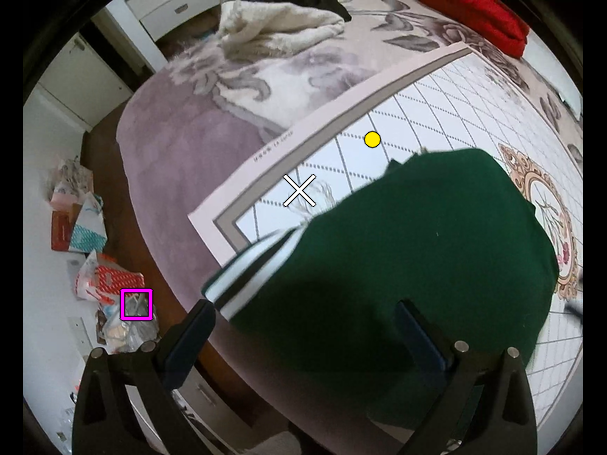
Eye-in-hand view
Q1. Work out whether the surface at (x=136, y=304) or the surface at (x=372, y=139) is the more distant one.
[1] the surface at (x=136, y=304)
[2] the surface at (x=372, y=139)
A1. 1

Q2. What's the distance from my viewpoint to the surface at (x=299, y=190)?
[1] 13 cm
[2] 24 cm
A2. 2

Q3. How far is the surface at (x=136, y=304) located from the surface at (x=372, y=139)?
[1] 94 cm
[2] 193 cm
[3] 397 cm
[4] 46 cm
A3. 1

